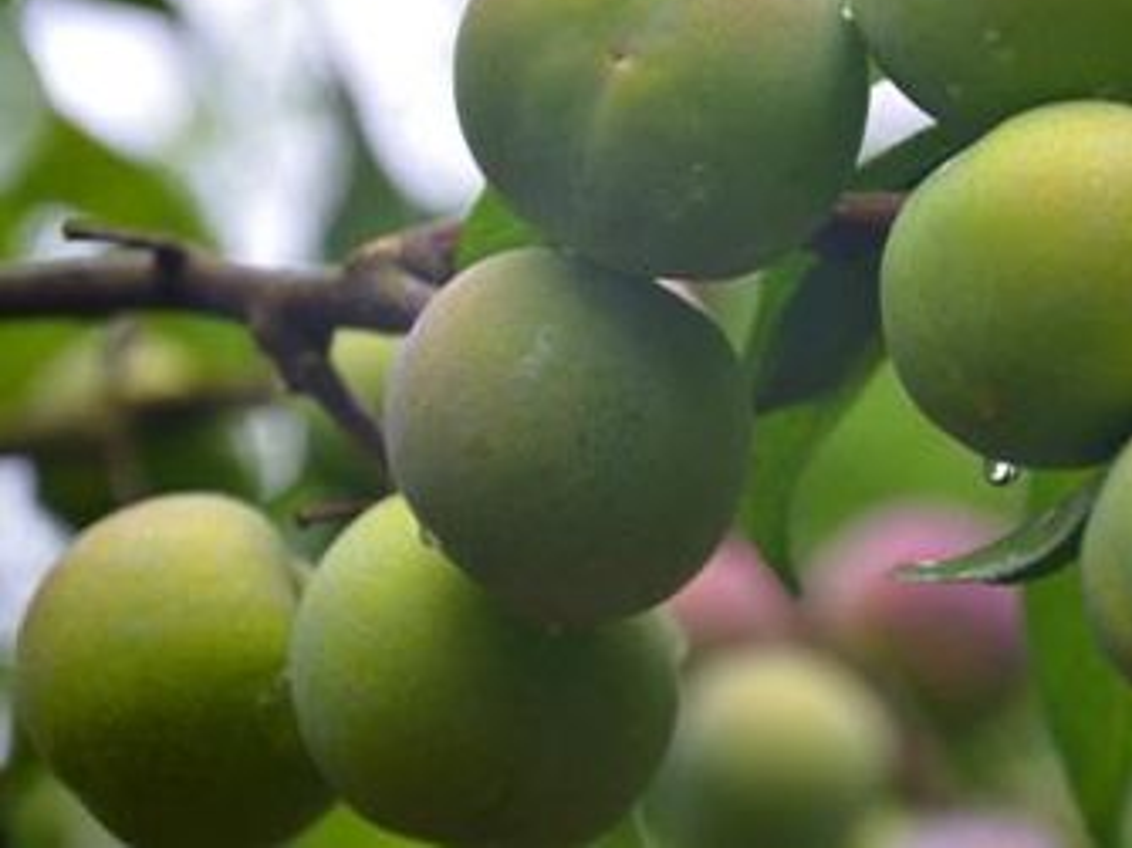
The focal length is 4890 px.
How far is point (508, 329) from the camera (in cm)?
53.9
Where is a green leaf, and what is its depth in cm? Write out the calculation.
Pixel: (802, 383)
Edge pixels: (761, 555), (832, 258)
Size in pixels = √((832 - 761)² + (555 - 258)²) = 305 px
Physical size ≈ 3.8 cm
Depth = focal length × physical size / size in pixels = 4890 × 3.8 / 305 = 60.9 cm
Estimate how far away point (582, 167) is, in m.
0.54
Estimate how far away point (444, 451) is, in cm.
53.6
